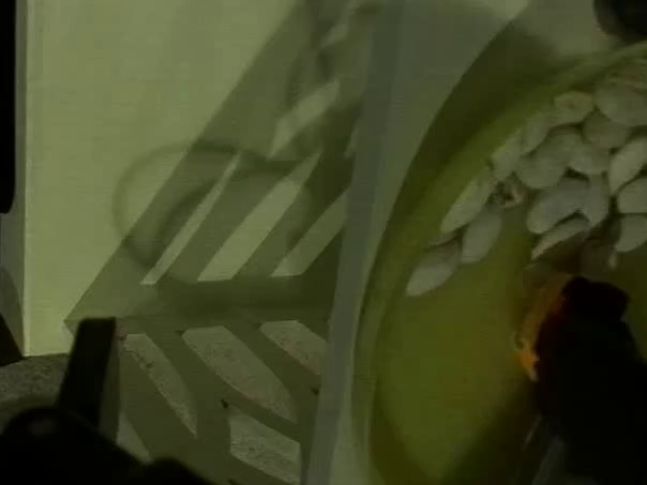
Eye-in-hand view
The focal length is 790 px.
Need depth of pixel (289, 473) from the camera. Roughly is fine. Roughly 0.38 m
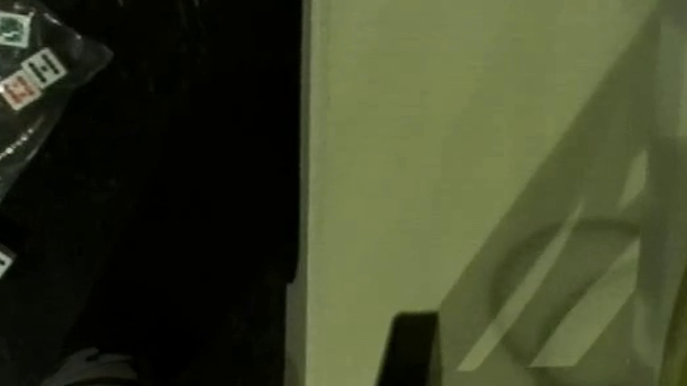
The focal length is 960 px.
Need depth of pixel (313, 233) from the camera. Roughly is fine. Roughly 0.50 m
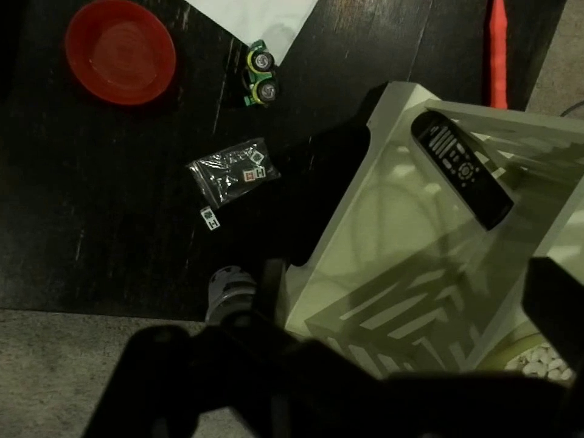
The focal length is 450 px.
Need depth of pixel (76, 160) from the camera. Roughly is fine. Roughly 0.64 m
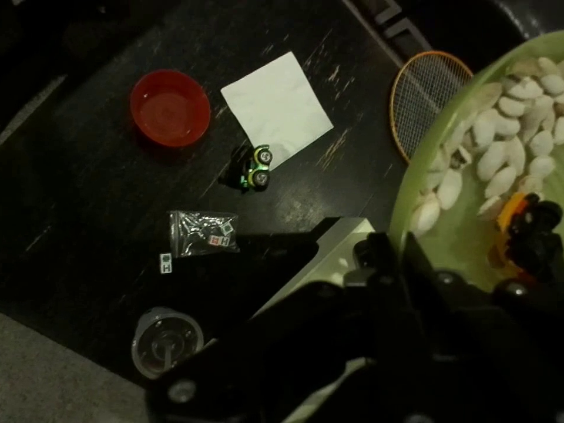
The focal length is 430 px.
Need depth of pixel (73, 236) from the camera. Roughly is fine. Roughly 0.69 m
